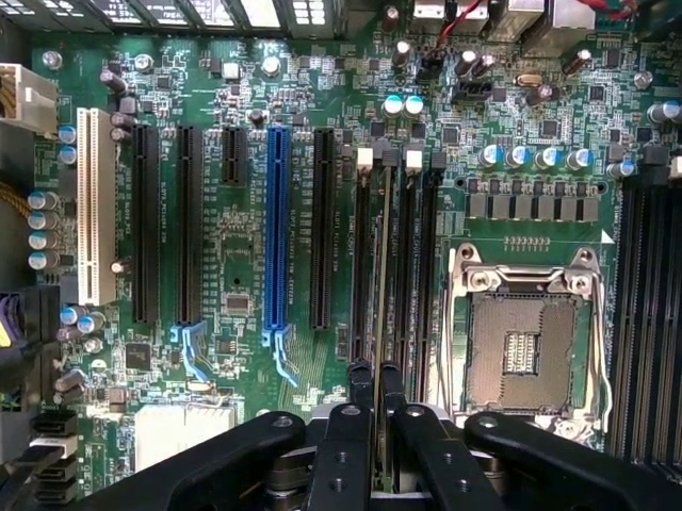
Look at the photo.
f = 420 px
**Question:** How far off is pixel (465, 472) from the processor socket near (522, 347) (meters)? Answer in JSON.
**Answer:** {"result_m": 0.133}

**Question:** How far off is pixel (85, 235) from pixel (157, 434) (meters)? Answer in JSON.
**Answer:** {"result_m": 0.096}

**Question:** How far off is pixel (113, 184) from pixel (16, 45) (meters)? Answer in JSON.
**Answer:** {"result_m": 0.075}

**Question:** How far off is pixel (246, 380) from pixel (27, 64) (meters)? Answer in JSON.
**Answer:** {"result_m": 0.177}

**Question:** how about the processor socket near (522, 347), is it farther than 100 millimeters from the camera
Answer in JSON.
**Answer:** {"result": true}

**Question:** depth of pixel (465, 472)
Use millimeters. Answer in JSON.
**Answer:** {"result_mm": 80}

